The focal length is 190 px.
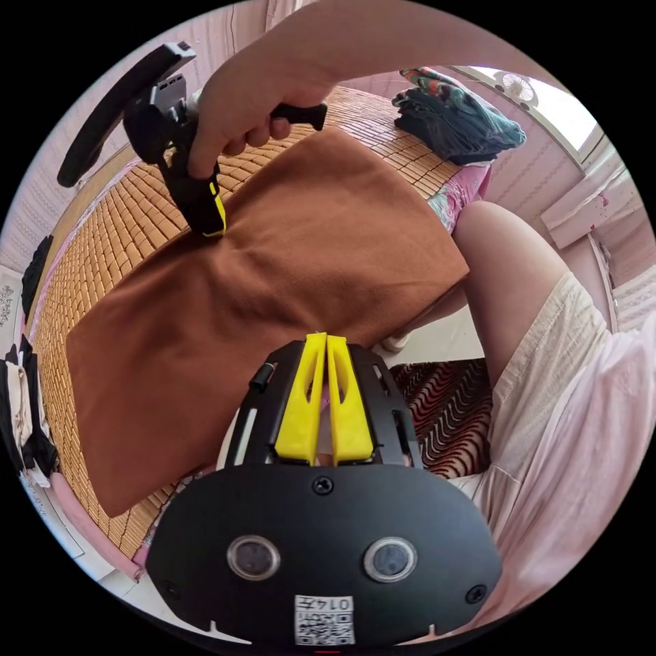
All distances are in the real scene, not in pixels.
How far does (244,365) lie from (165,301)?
0.119 meters

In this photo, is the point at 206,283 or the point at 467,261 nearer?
the point at 206,283

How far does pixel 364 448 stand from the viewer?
0.061 metres

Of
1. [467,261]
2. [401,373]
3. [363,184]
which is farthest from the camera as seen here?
[401,373]

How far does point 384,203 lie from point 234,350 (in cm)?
25.2

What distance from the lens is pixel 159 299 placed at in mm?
159

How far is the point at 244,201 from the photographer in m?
0.193

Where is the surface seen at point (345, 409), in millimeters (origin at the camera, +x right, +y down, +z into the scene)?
(6, 31, 76)

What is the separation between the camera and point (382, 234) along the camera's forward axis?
20.2cm

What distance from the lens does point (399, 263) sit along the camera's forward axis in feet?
0.634

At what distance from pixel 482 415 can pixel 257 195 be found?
16.51 inches

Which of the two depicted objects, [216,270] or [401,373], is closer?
[216,270]

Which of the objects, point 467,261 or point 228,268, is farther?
point 467,261

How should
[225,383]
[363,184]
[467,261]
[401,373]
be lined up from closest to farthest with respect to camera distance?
[225,383]
[363,184]
[467,261]
[401,373]

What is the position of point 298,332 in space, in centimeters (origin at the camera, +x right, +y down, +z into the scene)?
(-3.0, -0.3, 17.7)

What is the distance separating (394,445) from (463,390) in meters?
0.292

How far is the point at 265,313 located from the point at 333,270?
7.8 centimetres

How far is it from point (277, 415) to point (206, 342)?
13.8cm

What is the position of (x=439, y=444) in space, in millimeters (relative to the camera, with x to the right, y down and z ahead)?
(166, 166, 239)

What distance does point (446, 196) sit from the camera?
27.3 centimetres

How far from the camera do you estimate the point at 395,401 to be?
0.257ft

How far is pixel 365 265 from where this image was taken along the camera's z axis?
0.624 ft

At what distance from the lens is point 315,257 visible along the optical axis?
0.617 ft
